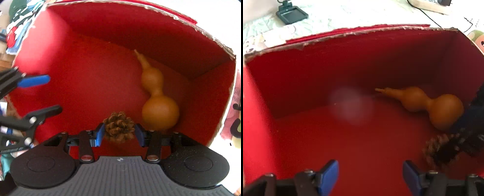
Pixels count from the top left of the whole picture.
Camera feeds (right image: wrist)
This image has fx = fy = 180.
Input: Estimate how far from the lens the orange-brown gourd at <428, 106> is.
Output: In camera coordinates, the orange-brown gourd at <428, 106> has a depth of 26.0 centimeters.
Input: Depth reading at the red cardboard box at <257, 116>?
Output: As far as I can tell, the red cardboard box at <257, 116> is 17.1 centimeters from the camera.
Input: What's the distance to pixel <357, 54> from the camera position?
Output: The range from the camera to pixel <357, 54> is 21.9 centimeters.
